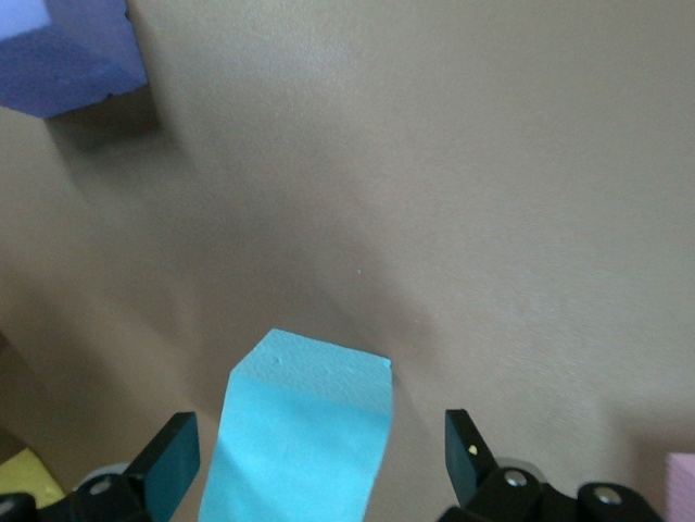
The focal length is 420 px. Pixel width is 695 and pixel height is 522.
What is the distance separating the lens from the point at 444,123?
0.616ft

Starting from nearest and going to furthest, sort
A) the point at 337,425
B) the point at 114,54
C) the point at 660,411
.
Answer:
the point at 337,425 → the point at 114,54 → the point at 660,411

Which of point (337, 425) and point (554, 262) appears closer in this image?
point (337, 425)

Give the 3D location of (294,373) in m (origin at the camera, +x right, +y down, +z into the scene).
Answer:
(-0.021, 0.041, 0.157)

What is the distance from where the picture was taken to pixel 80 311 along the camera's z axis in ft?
0.69

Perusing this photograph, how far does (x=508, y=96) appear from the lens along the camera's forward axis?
0.18m

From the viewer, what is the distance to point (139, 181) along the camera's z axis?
202 millimetres

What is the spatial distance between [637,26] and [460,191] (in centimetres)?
10.0

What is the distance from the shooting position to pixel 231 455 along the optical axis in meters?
0.14

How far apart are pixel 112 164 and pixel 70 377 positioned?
11.2 cm

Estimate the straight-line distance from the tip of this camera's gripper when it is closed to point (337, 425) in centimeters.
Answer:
2.6

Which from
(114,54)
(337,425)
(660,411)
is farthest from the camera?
(660,411)

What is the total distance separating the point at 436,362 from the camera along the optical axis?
0.20 metres

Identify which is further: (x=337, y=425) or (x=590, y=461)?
(x=590, y=461)

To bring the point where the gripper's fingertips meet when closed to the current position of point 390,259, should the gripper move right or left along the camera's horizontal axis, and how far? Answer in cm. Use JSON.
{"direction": "right", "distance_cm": 3.0}

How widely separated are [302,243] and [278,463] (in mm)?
96

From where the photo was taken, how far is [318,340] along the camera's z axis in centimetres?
20.3

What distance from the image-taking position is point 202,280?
0.20 meters

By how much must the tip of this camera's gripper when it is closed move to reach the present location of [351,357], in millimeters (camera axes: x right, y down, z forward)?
(11, -17, 28)

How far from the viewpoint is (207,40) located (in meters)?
0.19

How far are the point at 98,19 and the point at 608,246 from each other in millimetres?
235

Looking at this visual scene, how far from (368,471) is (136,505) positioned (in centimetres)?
7.3

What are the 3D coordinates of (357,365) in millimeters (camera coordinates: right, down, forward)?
(3, 45, 182)

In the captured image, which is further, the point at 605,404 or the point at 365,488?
the point at 605,404

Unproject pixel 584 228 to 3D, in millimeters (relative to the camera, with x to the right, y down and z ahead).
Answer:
(105, -15, 187)

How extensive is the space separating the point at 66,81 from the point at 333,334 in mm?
158

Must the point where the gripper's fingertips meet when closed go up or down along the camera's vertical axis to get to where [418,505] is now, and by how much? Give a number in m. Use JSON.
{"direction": "down", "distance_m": 0.060}
